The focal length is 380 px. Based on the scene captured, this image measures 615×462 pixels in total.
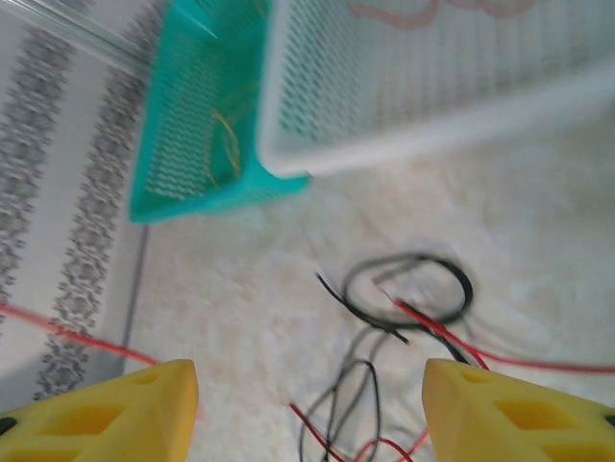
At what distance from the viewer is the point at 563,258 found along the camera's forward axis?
241 mm

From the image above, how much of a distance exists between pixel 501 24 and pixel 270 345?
361 mm

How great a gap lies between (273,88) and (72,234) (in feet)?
1.738

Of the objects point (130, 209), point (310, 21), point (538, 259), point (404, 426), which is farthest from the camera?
point (130, 209)

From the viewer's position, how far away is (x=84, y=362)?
0.661m

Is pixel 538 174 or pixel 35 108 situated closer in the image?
pixel 538 174

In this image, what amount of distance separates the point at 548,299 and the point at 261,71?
289mm

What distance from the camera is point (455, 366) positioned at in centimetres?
8.4

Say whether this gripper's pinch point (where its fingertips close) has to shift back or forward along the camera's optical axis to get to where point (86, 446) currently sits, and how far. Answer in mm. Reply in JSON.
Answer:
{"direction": "back", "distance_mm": 37}

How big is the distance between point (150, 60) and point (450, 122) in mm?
739

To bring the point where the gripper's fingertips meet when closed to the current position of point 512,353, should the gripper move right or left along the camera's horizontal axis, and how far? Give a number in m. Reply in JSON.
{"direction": "right", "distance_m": 0.135}

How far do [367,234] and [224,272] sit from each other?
0.736ft

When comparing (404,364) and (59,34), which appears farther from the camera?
(59,34)

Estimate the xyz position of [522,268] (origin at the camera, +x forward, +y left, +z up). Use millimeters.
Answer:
(256, -146, -22)

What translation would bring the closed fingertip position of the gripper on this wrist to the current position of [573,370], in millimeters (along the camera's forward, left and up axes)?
(132, -159, -46)

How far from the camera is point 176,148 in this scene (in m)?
0.530

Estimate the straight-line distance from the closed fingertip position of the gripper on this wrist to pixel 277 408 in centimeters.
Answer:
32.1

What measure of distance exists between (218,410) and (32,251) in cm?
42.9

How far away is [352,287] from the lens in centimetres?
35.0

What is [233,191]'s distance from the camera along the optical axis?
329 millimetres

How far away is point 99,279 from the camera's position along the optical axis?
689mm

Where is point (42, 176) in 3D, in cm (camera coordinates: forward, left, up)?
(63.5, 45.0, 9.9)

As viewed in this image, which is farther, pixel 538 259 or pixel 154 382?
pixel 538 259

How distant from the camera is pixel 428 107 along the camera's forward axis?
1.070ft

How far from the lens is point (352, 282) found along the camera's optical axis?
13.82 inches

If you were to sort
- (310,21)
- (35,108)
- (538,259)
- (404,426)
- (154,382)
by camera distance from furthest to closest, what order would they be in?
(35,108), (310,21), (404,426), (538,259), (154,382)

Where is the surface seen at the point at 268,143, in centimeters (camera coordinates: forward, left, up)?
(30.9, 3.2, 7.4)
